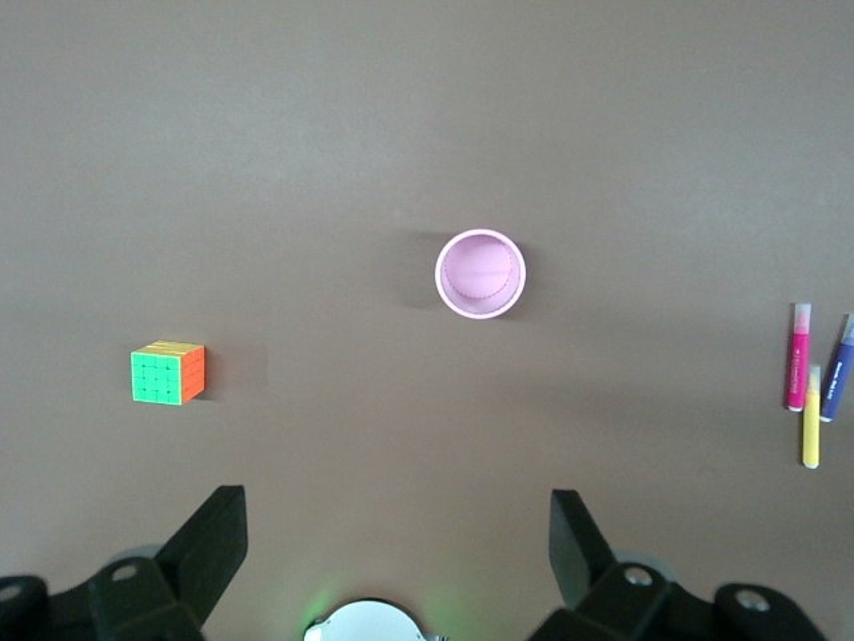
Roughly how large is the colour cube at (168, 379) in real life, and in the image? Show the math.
True size: about 7.5 cm
Opposite edges: (168, 342), (168, 403)
Size in the image = 403 - 342 = 61 px
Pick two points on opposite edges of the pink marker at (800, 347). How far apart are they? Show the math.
True size: about 13.0 cm
Opposite edges: (796, 410), (804, 303)
Size in the image = sqrt((804 - 796)^2 + (410 - 303)^2) = 107 px
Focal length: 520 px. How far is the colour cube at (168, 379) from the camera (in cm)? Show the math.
Depth = focal length * true size / size in the image = 520 * 7.5 / 61 = 63.9 cm
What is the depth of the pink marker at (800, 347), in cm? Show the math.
Depth = focal length * true size / size in the image = 520 * 13.0 / 107 = 63.2 cm
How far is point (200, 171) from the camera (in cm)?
60.9
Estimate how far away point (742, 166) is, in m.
0.575
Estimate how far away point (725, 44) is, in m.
0.552
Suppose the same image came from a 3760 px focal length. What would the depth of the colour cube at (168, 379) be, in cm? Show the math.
Depth = focal length * true size / size in the image = 3760 * 7.5 / 61 = 462.3 cm
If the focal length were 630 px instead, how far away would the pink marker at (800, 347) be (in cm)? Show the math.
Depth = focal length * true size / size in the image = 630 * 13.0 / 107 = 76.5 cm
